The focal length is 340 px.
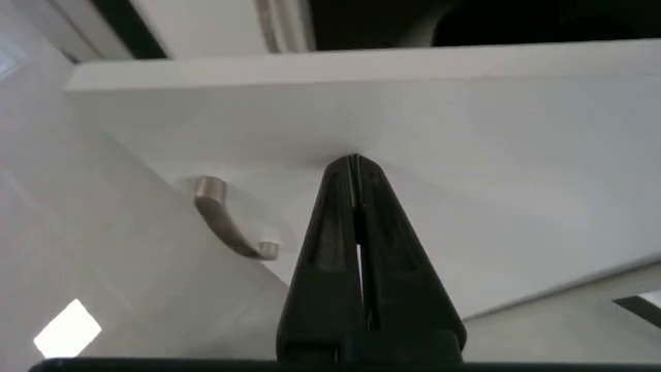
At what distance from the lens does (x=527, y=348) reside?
0.738 metres

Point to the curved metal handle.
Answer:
(222,216)

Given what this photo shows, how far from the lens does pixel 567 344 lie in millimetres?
732

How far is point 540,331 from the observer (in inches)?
29.48

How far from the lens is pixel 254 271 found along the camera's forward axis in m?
0.886
